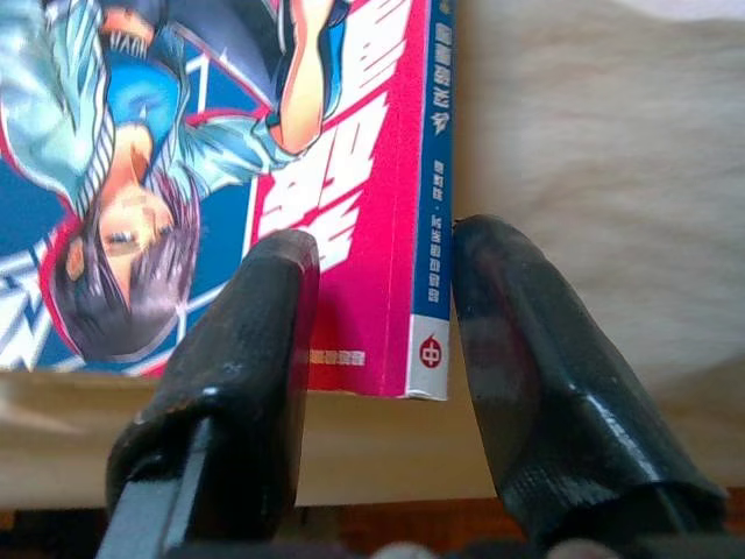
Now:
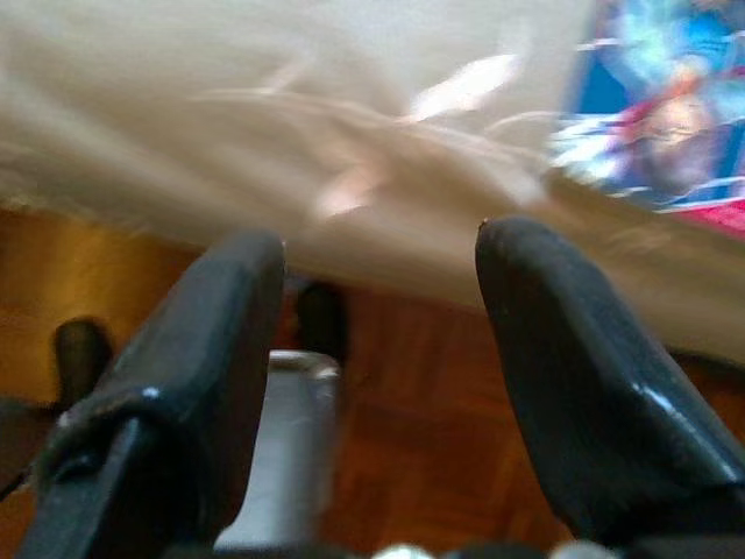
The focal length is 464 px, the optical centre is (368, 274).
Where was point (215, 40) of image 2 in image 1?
out of view
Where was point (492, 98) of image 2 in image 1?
out of view
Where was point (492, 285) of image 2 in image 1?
on the gripper
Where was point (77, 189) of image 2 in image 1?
out of view
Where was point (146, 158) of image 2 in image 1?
out of view
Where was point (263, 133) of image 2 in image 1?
out of view
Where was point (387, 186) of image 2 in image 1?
out of view
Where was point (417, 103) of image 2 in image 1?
out of view
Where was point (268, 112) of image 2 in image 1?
out of view
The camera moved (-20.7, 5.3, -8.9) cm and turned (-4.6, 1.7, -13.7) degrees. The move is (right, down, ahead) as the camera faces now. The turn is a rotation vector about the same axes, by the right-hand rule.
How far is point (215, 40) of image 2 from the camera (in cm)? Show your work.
In image 1: out of view, so can't triangulate
Estimated depth ≈ 21.1 cm
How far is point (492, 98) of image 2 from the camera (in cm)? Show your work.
In image 1: out of view, so can't triangulate
Estimated depth ≈ 21.4 cm
